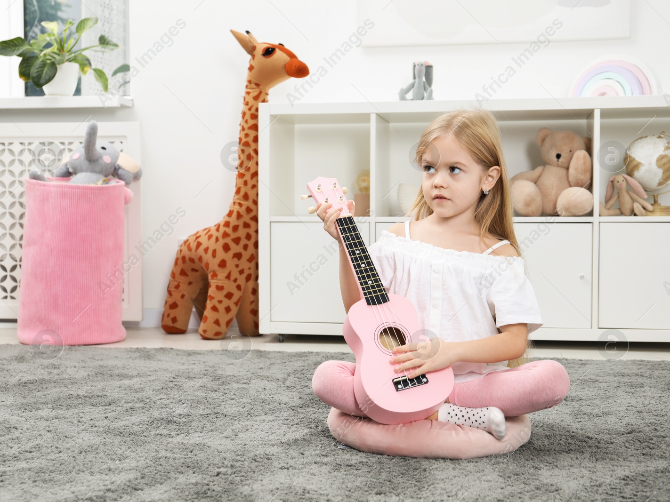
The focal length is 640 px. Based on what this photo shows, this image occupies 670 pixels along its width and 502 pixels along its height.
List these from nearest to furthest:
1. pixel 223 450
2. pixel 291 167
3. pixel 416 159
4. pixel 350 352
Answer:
pixel 223 450
pixel 416 159
pixel 350 352
pixel 291 167

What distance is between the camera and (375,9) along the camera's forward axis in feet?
7.23

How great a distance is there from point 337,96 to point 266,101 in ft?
0.87

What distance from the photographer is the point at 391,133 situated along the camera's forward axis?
88.2 inches

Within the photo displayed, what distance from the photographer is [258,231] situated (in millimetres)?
2098

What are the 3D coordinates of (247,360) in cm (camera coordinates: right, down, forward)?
(-23, 29, 168)

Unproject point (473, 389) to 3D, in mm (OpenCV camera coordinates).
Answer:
(217, 217, 1002)

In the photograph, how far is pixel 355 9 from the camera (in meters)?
2.22

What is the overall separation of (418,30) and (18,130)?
4.78ft

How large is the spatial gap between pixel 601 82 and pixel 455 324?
1403 mm

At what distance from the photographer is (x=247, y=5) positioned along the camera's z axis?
2.28 meters

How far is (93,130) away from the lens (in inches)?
79.0

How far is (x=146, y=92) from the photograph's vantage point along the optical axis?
2339mm

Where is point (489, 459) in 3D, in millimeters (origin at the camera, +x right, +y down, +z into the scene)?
(224, 303, 930)

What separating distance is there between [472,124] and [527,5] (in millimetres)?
1278

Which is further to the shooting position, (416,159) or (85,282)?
(85,282)

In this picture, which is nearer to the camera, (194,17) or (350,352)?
(350,352)

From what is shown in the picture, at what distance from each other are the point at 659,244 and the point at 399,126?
91 cm

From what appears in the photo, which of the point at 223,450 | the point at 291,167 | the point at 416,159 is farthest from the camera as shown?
the point at 291,167

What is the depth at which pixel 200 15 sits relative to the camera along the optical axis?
2.30 m

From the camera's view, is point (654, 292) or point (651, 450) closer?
point (651, 450)

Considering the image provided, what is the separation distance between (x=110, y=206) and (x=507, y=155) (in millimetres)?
1321

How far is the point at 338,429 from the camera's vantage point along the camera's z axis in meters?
1.00
